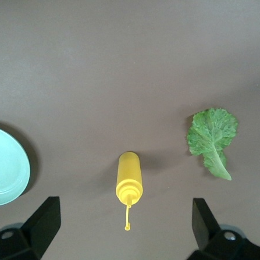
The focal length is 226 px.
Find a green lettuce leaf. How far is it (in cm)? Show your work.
Position in the image: (211, 138)
Endpoints: (207, 168), (214, 108)
Size in the image = √((214 − 207)² + (168 − 108)²) = 60 px
Actual size ≈ 14.1 cm
Distance = focal length × actual size / size in the image = 226 × 14.1 / 60 = 53.1 cm
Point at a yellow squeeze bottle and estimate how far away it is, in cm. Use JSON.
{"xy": [130, 179], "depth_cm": 39.5}
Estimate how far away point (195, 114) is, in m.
0.494
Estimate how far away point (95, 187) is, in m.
0.543
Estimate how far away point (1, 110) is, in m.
0.484
